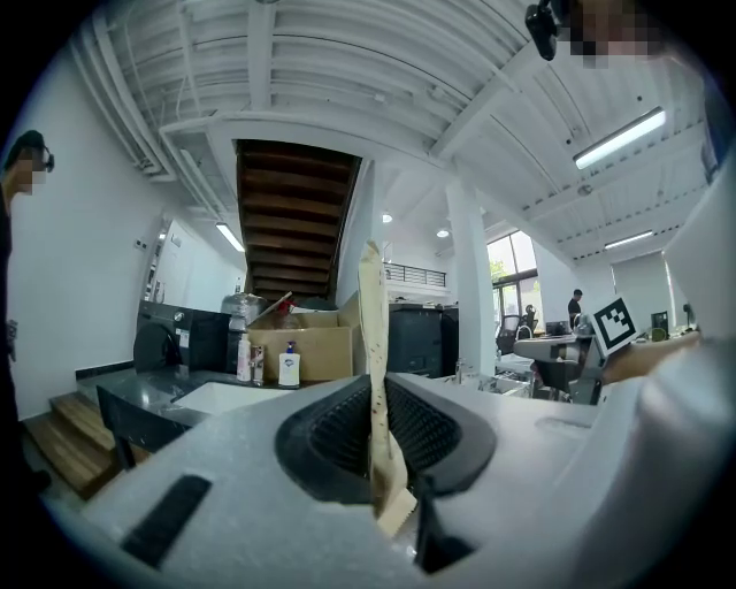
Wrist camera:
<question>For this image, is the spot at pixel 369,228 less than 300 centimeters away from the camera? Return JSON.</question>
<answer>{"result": true}</answer>
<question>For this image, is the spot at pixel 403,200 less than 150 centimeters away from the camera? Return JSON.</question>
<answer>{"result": false}</answer>
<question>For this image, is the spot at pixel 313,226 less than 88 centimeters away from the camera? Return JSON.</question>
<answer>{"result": false}</answer>
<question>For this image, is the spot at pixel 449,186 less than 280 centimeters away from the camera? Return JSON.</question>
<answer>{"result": true}</answer>
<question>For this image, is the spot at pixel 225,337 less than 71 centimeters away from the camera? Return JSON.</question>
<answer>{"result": false}</answer>
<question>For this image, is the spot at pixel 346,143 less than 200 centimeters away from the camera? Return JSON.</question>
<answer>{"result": true}</answer>
